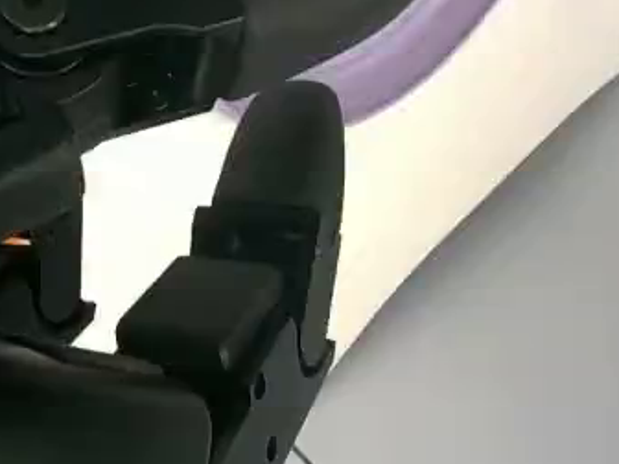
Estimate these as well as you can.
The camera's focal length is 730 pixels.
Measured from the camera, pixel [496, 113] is 19.2 in away.
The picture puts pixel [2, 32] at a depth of 2.6 in.
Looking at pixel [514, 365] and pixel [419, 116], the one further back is pixel [514, 365].
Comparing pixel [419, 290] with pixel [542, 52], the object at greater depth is pixel [419, 290].
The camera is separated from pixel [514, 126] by 20.7 in.
